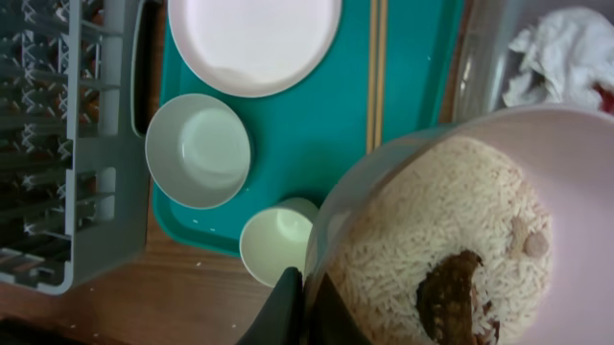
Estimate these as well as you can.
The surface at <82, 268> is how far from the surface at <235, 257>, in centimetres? Somewhere around 16.2 centimetres.
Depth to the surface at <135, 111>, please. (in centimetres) Around 35.4 centimetres.
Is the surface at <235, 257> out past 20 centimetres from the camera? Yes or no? Yes
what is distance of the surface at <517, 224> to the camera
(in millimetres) 110 millimetres.
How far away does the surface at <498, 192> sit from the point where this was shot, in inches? Approximately 4.3 inches.
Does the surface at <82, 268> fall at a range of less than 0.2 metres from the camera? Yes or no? No
